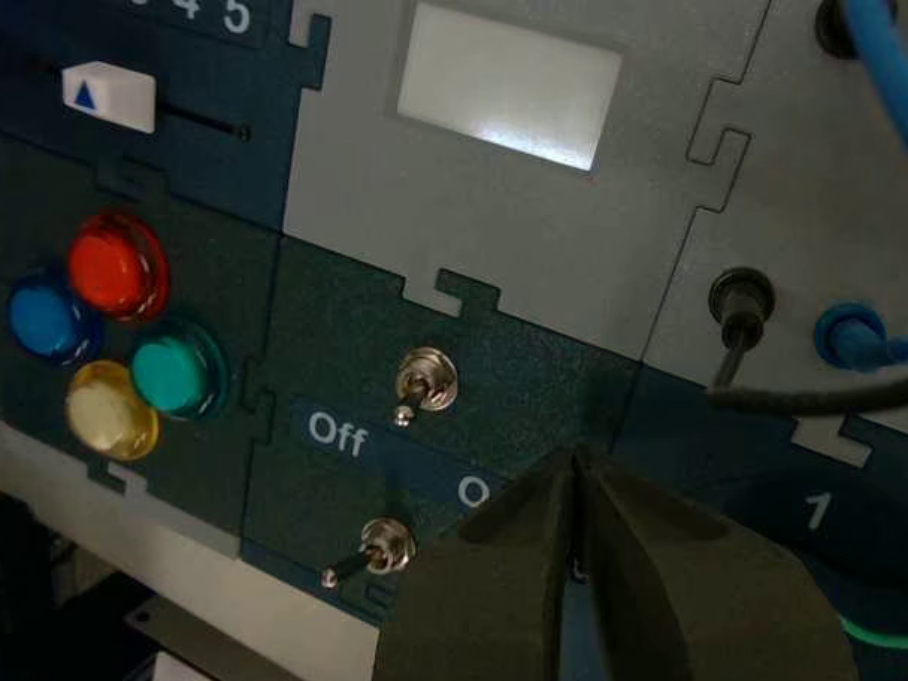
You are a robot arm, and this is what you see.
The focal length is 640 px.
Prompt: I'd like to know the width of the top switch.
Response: 1.4 cm

